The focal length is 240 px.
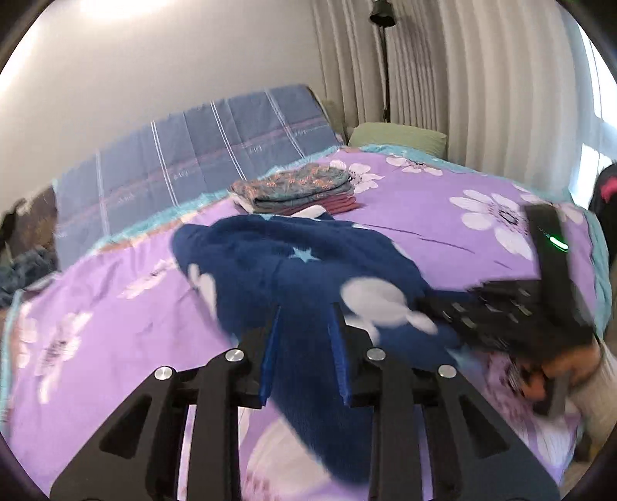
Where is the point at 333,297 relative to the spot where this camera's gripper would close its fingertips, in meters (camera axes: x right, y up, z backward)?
(0.021, -0.002, -0.051)

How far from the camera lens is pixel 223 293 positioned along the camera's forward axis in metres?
0.196

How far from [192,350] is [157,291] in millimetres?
164

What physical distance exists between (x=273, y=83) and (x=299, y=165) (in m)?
0.684

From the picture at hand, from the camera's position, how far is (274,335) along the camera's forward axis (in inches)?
3.89

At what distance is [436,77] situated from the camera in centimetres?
79.0

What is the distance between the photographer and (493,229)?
0.319m

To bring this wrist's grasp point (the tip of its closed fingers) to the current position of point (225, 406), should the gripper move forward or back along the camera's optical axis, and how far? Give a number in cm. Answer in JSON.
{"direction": "back", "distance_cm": 7.4}

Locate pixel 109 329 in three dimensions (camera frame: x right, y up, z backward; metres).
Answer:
(-0.330, -0.133, -0.279)

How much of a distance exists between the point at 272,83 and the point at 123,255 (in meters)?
1.258

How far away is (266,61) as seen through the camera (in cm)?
109.5

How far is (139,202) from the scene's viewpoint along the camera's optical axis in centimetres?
75.6

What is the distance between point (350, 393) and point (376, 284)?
0.143m

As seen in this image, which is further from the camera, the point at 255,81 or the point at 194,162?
the point at 255,81

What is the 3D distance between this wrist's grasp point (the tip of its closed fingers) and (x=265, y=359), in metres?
0.051

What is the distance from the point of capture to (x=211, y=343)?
252 millimetres

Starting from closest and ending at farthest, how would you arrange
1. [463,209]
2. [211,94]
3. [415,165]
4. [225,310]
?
[225,310], [463,209], [415,165], [211,94]

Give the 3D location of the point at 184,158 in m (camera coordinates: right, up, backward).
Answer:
(-0.525, 0.396, -0.873)

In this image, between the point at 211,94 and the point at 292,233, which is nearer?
the point at 292,233

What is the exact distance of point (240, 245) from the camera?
0.237 meters

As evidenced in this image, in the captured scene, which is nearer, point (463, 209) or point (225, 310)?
point (225, 310)

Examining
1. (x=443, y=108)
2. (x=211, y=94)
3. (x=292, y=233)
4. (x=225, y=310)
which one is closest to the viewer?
(x=225, y=310)

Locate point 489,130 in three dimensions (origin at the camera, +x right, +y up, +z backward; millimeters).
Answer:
(865, 565, -755)

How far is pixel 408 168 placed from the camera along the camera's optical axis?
0.744 m

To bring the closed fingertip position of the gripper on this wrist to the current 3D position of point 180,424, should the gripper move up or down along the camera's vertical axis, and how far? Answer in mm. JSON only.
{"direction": "down", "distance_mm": 25}

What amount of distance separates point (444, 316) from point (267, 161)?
3.371 feet

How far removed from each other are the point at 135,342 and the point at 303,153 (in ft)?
3.503
